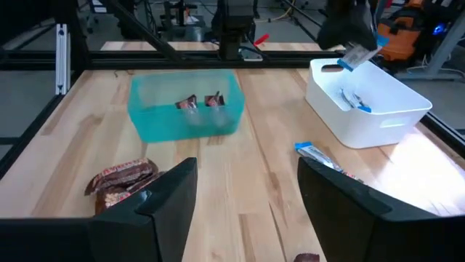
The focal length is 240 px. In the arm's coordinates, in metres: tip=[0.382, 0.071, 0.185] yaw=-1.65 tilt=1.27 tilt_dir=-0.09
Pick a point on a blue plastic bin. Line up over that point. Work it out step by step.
Blue plastic bin: pixel (165, 123)
Where the gripper would land: below the picture
Gap right in the picture ≈ -0.111 m
Gap up in the picture ≈ 0.226 m
Picture right, in the arm's axes = (cos(yaw), sin(yaw)) = (cos(-1.65), sin(-1.65)) = (-0.079, -0.997)
Picture up, in the arm's axes = (-sin(yaw), cos(yaw)) = (0.997, -0.079)
Move = gap right · picture right + gap up · picture up = -0.111 · (-0.079, -0.997) + 0.226 · (0.997, -0.079) = (0.234, 0.093) m
Goal = tip + move = (0.382, 0.071) + (0.234, 0.093) = (0.616, 0.164) m
Distance to move = √(0.234² + 0.093²) = 0.252 m
Lined up to begin with (within 0.02 m)? 0.252 ≥ 0.02, so no
